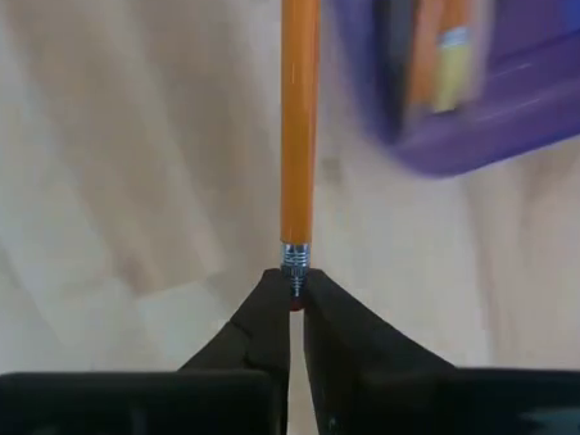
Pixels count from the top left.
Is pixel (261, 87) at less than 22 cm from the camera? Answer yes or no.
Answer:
Yes
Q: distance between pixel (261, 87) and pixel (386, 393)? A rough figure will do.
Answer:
Roughly 0.13 m in a straight line.
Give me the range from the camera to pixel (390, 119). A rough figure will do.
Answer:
The depth is 0.17 m.
